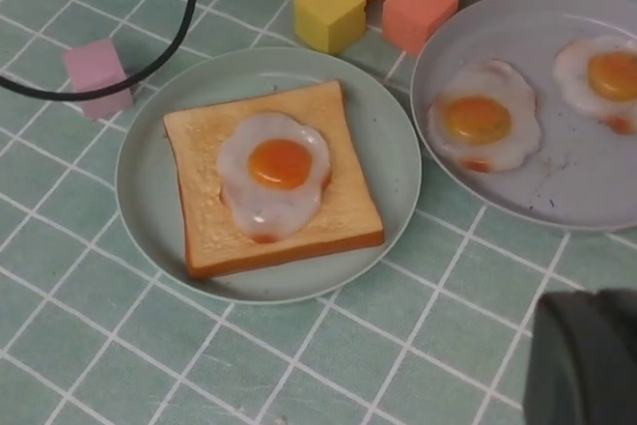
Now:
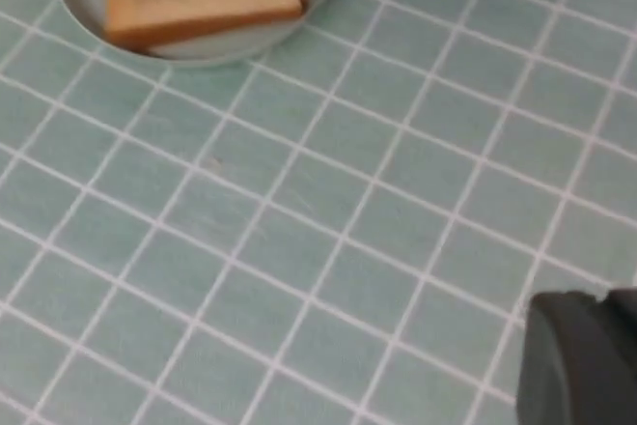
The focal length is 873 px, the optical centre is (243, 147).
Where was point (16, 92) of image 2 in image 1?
[70, 319]
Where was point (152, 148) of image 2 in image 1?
[211, 397]
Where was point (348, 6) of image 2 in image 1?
[428, 239]
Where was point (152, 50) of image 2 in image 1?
[217, 281]
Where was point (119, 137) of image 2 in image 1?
[175, 381]
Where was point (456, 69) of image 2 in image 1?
hidden
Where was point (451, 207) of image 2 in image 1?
out of view
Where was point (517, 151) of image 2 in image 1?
out of view
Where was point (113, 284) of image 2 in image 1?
out of view
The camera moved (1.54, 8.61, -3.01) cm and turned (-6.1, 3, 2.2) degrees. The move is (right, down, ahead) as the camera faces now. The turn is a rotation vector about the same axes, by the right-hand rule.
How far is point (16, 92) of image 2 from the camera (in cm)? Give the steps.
Same point in image 1: (70, 319)
Lens distortion: small
Without the rotation = (70, 319) rotated by (6.1, -3, -2.2) degrees = (30, 233)
Parallax in y = 233 - 92 = 141 px
Pixels from centre = 233 - 147 = 86 px
Depth = (focal length * move down - pixels from centre * move ahead) / parallax = (873 * 8.61 - 86 * (-3.01)) / 141 = (7516.53 - (-258.86)) / 141 = 7775.39 / 141 = 55.1 cm
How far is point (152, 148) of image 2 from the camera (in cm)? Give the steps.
Same point in image 1: (211, 397)
Lens distortion: small
Without the rotation = (211, 397) rotated by (6.1, -3, -2.2) degrees = (174, 302)
Parallax in y = 302 - 148 = 154 px
Pixels from centre = 302 - 147 = 155 px
Depth = (focal length * move down - pixels from centre * move ahead) / parallax = (873 * 8.61 - 155 * (-3.01)) / 154 = (7516.53 - (-466.55)) / 154 = 7983.08 / 154 = 51.8 cm
